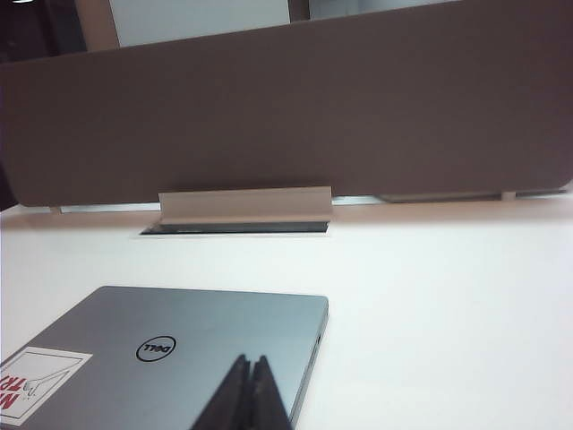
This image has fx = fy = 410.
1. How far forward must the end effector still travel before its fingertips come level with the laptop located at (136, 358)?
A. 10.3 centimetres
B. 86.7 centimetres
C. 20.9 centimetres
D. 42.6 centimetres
C
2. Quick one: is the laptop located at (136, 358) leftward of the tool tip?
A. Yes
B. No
A
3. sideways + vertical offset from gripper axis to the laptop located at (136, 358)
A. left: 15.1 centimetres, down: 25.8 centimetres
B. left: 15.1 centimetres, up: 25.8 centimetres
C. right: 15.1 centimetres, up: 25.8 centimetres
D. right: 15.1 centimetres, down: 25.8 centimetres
A
